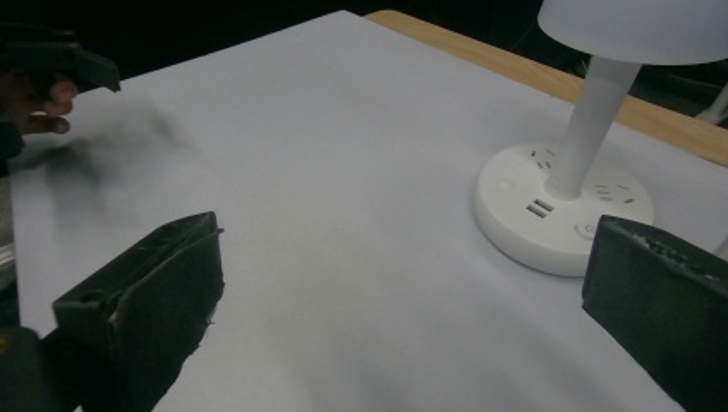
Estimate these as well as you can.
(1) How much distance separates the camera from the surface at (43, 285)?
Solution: It's 26.8 centimeters away.
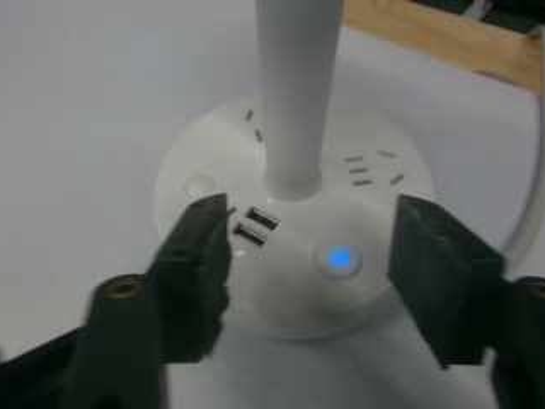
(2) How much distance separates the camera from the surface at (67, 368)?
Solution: It's 6.4 centimeters away.
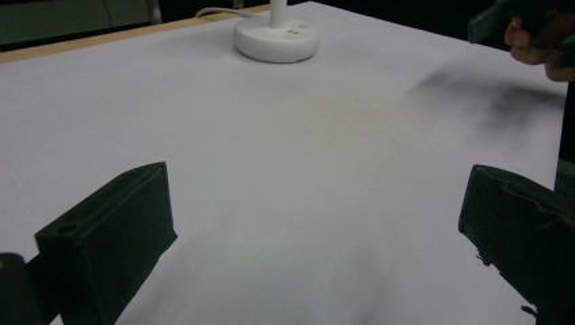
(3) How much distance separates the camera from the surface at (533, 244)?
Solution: It's 6.9 centimeters away.
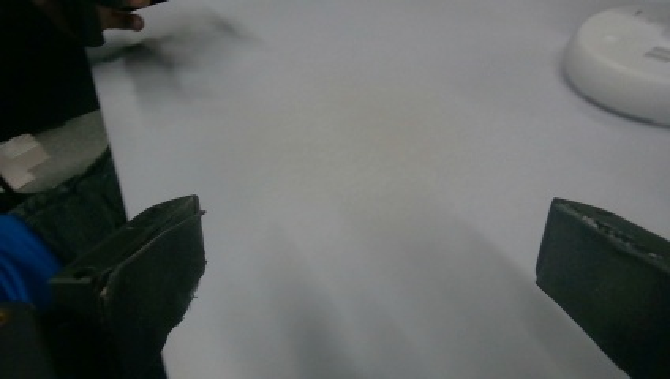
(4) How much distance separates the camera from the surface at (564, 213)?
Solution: It's 7.8 centimeters away.
